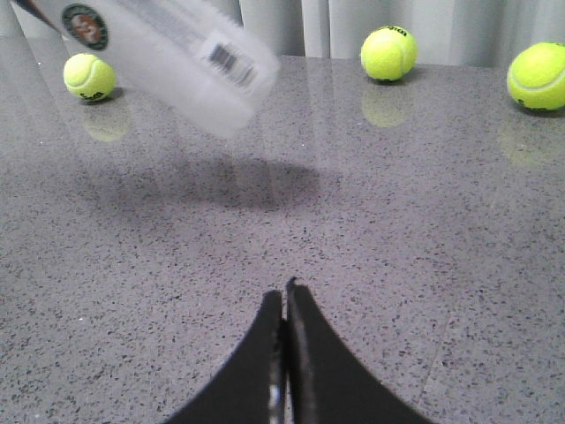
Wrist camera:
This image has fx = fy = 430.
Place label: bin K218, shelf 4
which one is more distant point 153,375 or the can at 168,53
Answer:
can at 168,53
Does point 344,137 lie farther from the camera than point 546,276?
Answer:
Yes.
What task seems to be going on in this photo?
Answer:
A gripper seems to be working at a countertop, perhaps to pick up or move one of the objects there.
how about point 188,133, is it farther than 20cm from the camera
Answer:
Yes.
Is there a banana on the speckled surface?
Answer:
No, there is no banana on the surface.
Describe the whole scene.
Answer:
A speckled grey stone-like surface fills most of the view, with three yellow-green tennis balls spread out toward the back. A blurry, pale cylindrical object with dark markings is tilted in the upper left, casting a shadow on the surface. A dark, pointed shape pokes up from the bottom edge.
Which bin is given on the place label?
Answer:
Bin K218
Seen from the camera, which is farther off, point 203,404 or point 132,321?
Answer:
point 132,321
